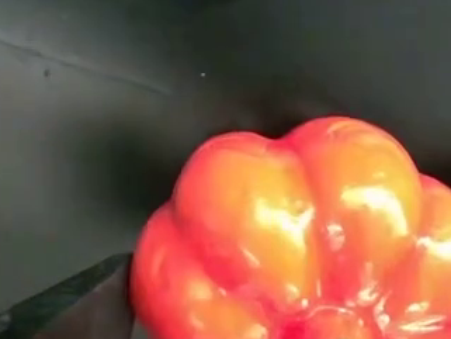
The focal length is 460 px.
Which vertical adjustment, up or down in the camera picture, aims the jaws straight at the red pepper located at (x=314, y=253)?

up

